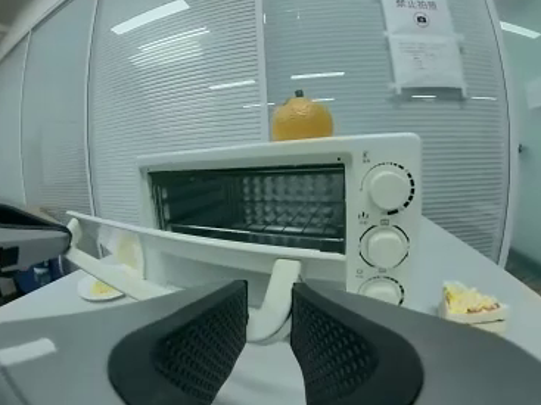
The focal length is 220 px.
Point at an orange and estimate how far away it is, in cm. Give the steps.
Location: (301, 117)
Endpoints: (273, 115), (330, 115)
Apparent span = 330 − 273 = 57 px
True span ≈ 8.5 cm
Distance = focal length × true span / apparent span = 220 × 8.5 / 57 = 32.8 cm
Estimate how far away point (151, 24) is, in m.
0.937
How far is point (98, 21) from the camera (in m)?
1.010
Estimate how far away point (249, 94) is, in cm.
87.6
